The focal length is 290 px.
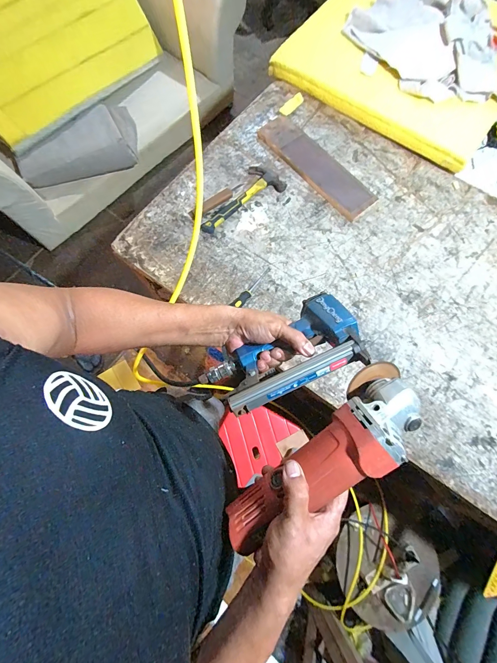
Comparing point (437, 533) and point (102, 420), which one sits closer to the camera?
point (102, 420)

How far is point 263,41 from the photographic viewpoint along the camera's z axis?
2.042m

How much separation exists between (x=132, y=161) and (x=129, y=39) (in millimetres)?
674

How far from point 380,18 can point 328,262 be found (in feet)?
2.872

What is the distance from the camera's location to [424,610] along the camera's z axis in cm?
94.5

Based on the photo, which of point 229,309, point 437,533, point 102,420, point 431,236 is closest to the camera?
point 102,420

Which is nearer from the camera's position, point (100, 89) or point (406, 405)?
point (406, 405)

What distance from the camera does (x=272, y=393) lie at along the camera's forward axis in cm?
36.0

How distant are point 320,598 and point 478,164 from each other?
5.260 feet

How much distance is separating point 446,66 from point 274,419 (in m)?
1.216

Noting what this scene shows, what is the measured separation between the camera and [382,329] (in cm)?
76.8

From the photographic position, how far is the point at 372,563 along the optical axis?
3.142ft

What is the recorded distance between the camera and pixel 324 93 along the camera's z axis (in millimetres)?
976

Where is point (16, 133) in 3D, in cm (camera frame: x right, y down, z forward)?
(-112.2, -96.2, 140.9)

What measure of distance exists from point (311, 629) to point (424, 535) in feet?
1.687

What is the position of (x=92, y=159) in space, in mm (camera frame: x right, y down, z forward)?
(-761, -837, 1415)

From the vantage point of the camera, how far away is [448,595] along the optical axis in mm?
1062

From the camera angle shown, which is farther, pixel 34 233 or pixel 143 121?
pixel 143 121

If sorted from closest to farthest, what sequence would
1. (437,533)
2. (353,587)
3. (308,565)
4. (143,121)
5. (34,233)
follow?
(308,565)
(353,587)
(437,533)
(34,233)
(143,121)

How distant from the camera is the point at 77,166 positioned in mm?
1428

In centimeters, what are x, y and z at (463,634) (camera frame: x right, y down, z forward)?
(71.7, 100.9, 97.0)

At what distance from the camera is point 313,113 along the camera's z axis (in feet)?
3.145

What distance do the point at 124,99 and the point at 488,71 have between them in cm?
167.3
